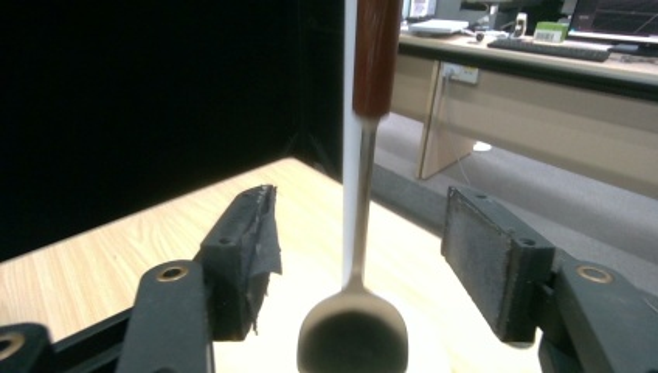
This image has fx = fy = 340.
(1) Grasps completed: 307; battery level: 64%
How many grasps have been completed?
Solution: 307 grasps
(2) Which is the closer of the two, the spoon at pixel [353, 333] or pixel [505, 120]?
Solution: spoon at pixel [353, 333]
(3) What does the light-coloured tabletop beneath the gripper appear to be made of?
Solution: Wood or wood-effect laminate
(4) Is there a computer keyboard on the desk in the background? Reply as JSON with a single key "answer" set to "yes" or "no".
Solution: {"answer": "yes"}
(5) Estimate the distance between the camera and pixel [529, 69]. In centimetres, please. A rough figure will do.
Solution: 100
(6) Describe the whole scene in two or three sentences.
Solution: A utensil with a reddish-brown handle and a rounded metal end is upright between two black gripper fingers, above a light wood-look table. Behind it on the right is a desk with a keyboard and a screen, standing over a grey floor. The left background is very dark.
